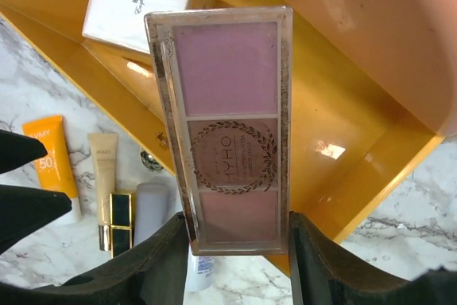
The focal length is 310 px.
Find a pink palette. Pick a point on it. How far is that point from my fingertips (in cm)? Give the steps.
Where the fingertips would meet: pixel (244, 219), depth ≈ 14.9 cm
Pink palette: pixel (221, 60), depth ≈ 10.1 cm
Ahead = object depth − fingertip depth = 10.1 − 14.9 = -4.8 cm
Right of the fingertips ≈ -0.6 cm
Down from the fingertips ≈ -5.8 cm
Straight-line distance = √(ahead² + right² + down²) = √((-4.8)² + (-0.6)² + (-5.8)²) = 7.6 cm
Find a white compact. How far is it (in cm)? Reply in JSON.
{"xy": [117, 9], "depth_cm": 17.5}
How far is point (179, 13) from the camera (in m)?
0.09
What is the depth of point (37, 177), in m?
0.33
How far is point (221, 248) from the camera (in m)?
0.14
